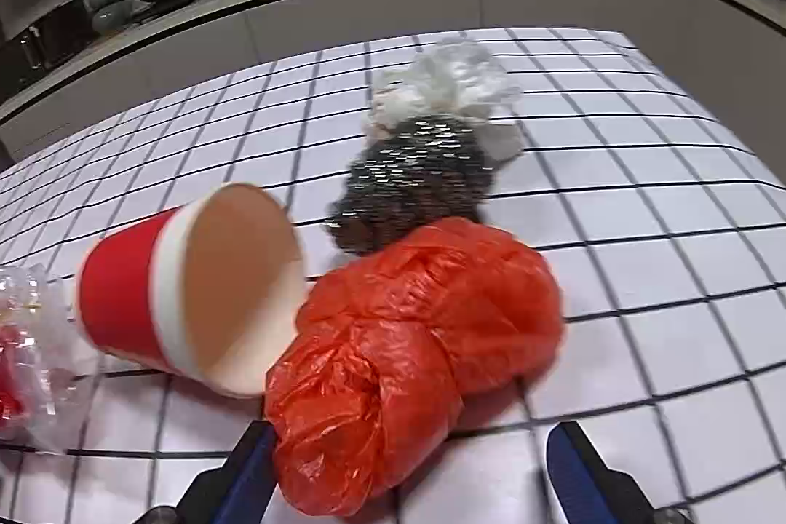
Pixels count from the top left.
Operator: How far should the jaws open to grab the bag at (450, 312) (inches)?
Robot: ~2.2 in
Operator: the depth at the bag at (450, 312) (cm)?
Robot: ~12.1 cm
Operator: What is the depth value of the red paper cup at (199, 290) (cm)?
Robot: ~11.7 cm
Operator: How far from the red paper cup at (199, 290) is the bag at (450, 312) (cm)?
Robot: ~7.1 cm
